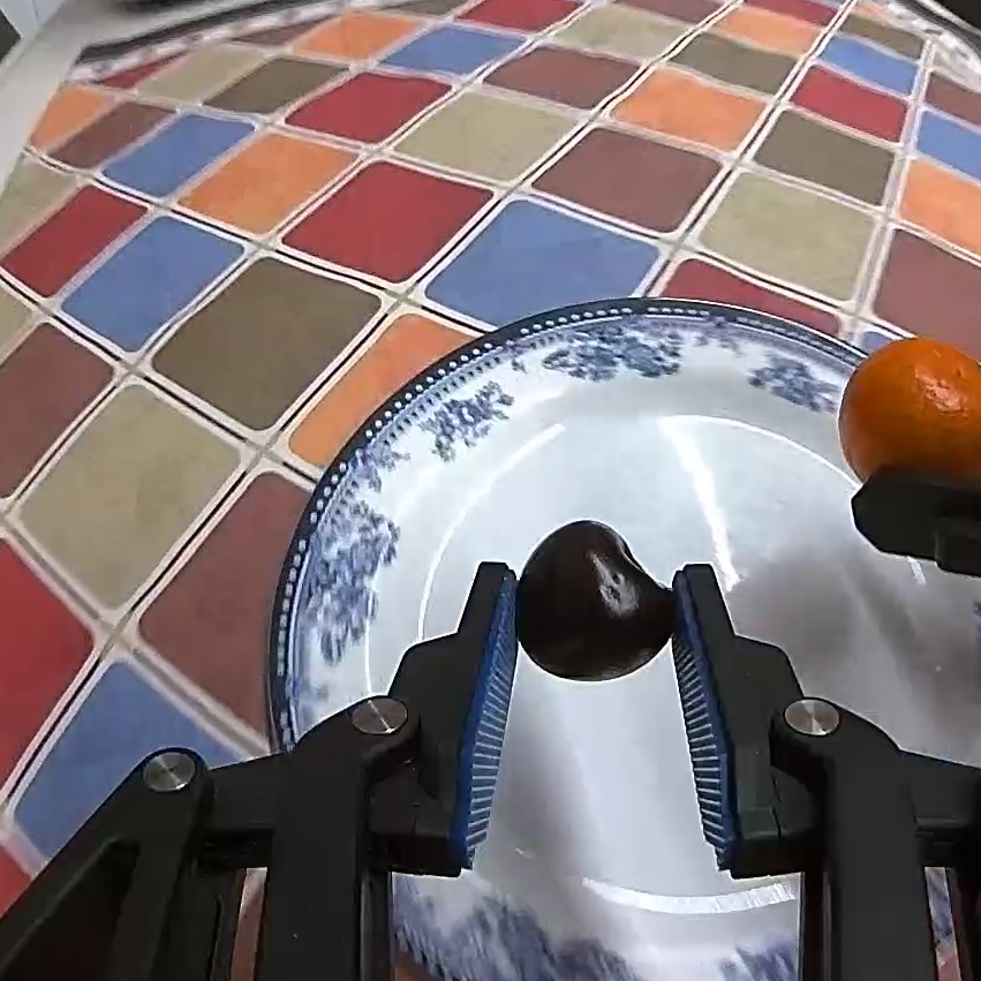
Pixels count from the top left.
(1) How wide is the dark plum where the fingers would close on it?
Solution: Approx. 1.0 inches.
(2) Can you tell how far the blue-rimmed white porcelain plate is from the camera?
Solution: Approx. 8.5 inches.
